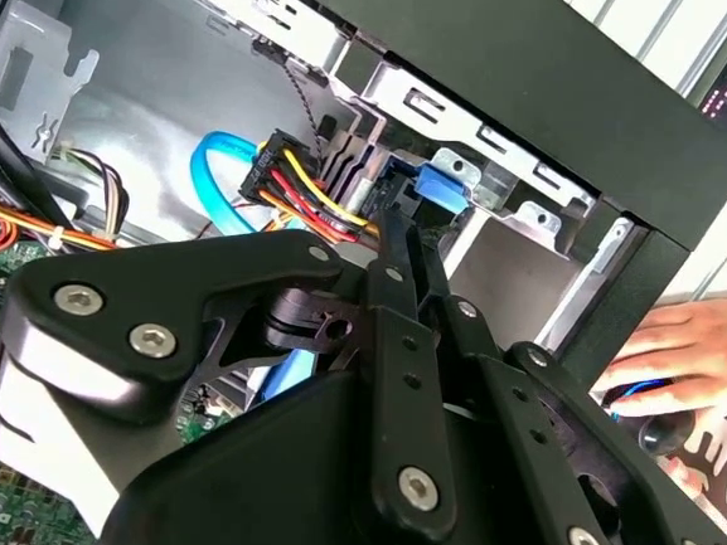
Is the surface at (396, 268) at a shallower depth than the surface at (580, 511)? no
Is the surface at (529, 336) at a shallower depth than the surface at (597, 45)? no
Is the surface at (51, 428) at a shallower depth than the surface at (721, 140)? yes
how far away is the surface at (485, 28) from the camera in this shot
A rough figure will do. roughly 13 centimetres
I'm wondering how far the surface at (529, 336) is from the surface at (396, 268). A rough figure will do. roughly 8 centimetres
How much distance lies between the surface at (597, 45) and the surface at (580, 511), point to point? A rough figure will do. roughly 13 centimetres
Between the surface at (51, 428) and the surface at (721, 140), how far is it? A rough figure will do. roughly 19 centimetres
